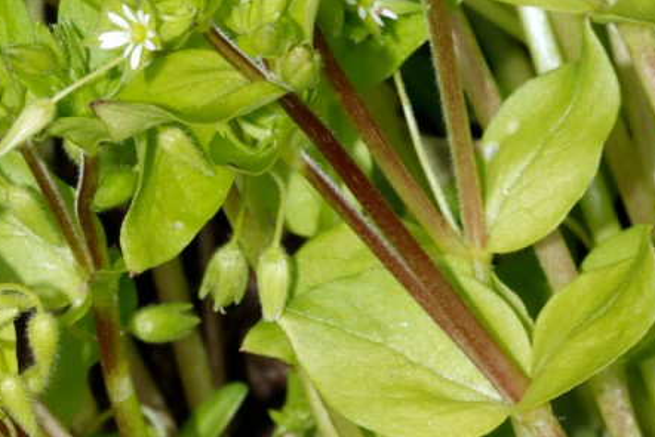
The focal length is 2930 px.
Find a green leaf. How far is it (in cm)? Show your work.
Location: (380, 348)
Endpoints: (294, 271), (479, 434)
Size in pixels = √((479 − 294)² + (434 − 271)²) = 247 px
Actual size ≈ 2.2 cm
Distance from the camera = focal length × actual size ÷ size in pixels = 2930 × 2.2 ÷ 247 = 26.1 cm
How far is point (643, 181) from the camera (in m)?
0.294
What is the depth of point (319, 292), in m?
0.265
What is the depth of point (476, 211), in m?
0.268
